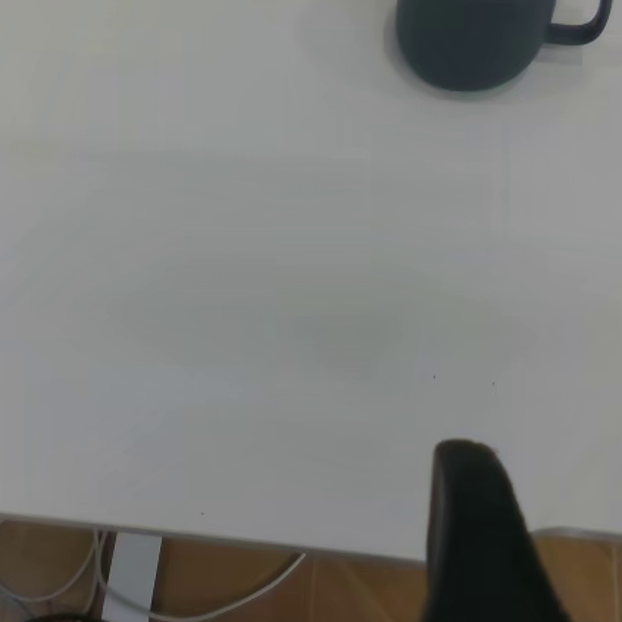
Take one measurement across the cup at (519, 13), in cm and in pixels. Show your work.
True size: about 13.6 cm
Endpoints: (397, 13), (609, 13)
Apparent size = 609 - 397 = 212 px
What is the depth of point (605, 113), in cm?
56.3
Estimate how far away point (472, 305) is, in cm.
50.0
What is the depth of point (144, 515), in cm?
44.3
